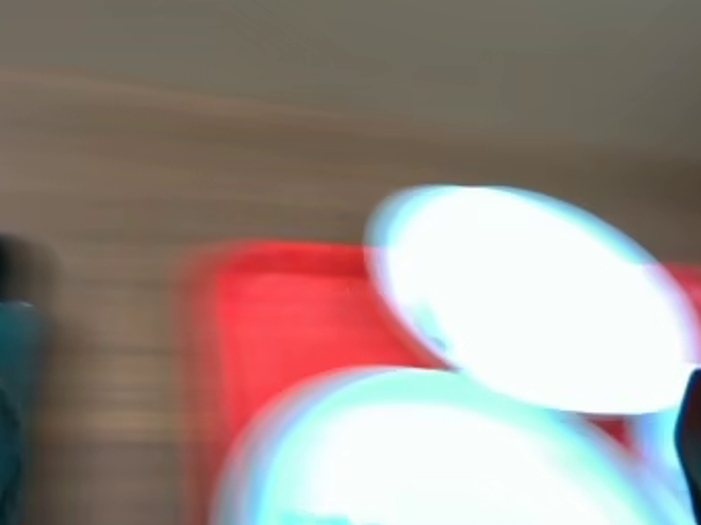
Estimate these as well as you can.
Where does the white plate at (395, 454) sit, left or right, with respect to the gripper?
Right.

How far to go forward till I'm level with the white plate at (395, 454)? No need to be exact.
About 15 cm.

